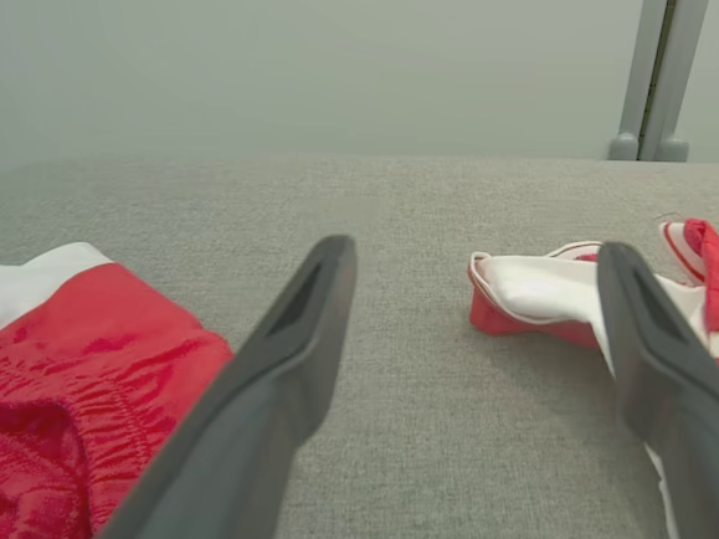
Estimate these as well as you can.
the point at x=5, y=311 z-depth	27 cm
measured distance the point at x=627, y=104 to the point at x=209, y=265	64 cm
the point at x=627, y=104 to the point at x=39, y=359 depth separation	51 cm
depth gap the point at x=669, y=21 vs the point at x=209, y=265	37 cm
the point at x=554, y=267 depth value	24 cm
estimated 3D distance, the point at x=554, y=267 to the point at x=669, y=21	64 cm
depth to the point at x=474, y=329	27 cm
